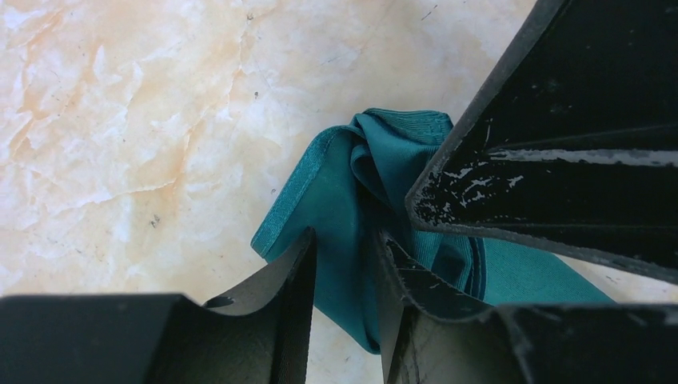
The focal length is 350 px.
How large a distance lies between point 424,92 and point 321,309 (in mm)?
121

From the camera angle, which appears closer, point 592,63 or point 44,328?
point 44,328

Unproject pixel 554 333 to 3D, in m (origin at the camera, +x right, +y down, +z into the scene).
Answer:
(0.019, 0.013, 0.031)

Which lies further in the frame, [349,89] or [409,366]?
[349,89]

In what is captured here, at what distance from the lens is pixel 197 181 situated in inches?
7.29

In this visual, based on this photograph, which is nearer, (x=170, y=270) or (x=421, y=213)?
(x=421, y=213)

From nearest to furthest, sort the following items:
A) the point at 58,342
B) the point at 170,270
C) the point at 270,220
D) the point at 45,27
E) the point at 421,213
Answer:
the point at 58,342 < the point at 421,213 < the point at 270,220 < the point at 170,270 < the point at 45,27

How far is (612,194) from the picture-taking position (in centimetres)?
7.0

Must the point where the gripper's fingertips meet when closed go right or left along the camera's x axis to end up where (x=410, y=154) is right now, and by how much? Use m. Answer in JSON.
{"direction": "right", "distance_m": 0.025}

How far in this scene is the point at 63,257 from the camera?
0.185 m

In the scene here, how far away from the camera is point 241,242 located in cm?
17.8

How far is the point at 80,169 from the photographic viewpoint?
0.192 m

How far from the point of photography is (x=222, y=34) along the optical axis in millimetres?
197

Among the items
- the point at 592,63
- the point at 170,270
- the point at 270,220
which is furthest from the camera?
the point at 170,270

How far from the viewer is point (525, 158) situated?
0.077 metres

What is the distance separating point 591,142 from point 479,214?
33mm

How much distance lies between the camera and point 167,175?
7.36 inches

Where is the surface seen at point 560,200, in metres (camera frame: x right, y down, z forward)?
(0.049, 0.002, 0.078)

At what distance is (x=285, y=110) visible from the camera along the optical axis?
187mm

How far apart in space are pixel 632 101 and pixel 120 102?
22.7 centimetres

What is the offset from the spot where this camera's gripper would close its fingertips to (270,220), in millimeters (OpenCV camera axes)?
(-33, -7, 3)

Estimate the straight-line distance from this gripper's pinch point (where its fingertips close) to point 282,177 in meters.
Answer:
0.053

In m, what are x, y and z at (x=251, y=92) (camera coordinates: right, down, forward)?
(-0.051, -0.055, 0.190)

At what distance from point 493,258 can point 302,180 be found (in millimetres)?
97

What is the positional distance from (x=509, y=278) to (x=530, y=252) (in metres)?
0.016

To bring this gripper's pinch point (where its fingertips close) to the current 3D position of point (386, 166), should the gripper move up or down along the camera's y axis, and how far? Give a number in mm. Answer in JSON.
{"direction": "up", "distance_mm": 29}

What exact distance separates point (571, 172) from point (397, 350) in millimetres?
55
